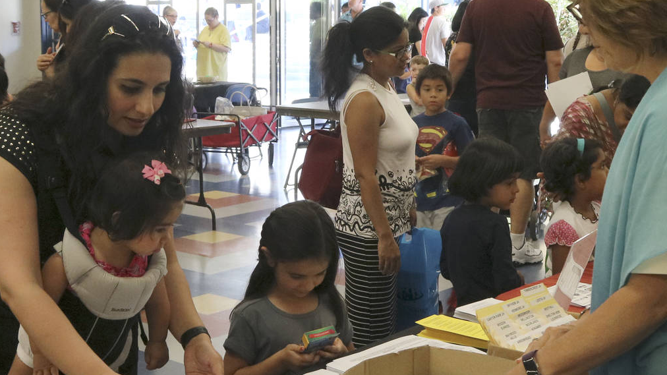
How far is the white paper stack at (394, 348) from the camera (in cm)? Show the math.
Opposite edges: (327, 369), (477, 348)
Actual size ≈ 34.1 cm
Apparent size = √((477 - 327)² + (369 - 348)²) = 151 px
Focal length ≈ 960 px
Depth = focal length · actual size / apparent size = 960 · 34.1 / 151 = 216.8 cm
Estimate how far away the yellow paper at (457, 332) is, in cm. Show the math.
Opposite edges: (417, 321), (488, 338)
Actual size ≈ 17.9 cm
Apparent size = √((488 - 417)² + (338 - 321)²) = 73 px
Depth = focal length · actual size / apparent size = 960 · 17.9 / 73 = 235.4 cm
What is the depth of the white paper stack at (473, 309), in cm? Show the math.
Opposite edges: (453, 315), (500, 301)
Actual size ≈ 12.5 cm
Apparent size = √((500 - 453)² + (315 - 301)²) = 49 px
Depth = focal length · actual size / apparent size = 960 · 12.5 / 49 = 244.9 cm
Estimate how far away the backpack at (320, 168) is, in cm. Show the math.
Opposite edges: (325, 129), (321, 205)
Actual size ≈ 30.0 cm
Apparent size = √((325 - 321)² + (205 - 129)²) = 76 px
Depth = focal length · actual size / apparent size = 960 · 30.0 / 76 = 378.9 cm
